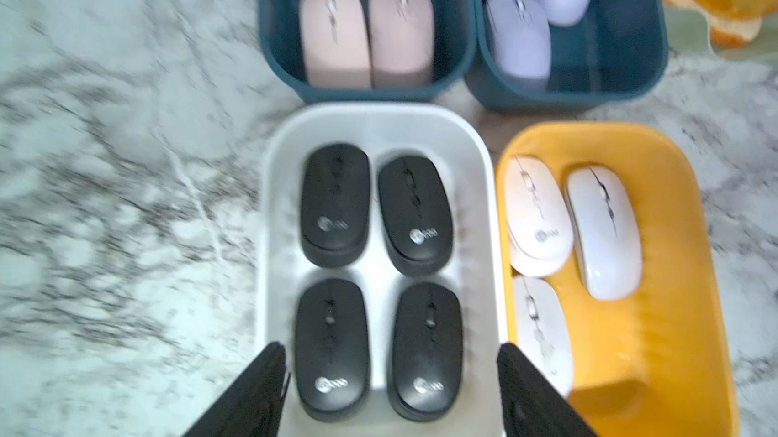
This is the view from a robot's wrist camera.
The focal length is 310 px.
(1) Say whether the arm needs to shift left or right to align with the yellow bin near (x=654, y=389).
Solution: Right
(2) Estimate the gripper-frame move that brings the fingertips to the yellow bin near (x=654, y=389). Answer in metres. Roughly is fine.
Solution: Right 0.23 m; down 0.17 m; forward 0.10 m
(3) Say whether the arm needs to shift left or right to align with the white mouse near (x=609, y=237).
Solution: Right
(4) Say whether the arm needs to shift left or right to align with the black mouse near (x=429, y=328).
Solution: Right
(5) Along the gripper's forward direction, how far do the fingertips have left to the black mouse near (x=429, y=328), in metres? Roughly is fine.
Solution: About 0.10 m
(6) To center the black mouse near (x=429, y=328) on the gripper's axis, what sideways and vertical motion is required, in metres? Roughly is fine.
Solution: Right 0.03 m; down 0.11 m
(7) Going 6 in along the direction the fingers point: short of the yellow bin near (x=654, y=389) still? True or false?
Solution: False
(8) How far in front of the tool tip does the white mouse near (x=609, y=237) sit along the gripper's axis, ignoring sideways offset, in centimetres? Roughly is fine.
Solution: About 15 cm
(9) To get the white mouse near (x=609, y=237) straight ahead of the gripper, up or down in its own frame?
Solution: Down
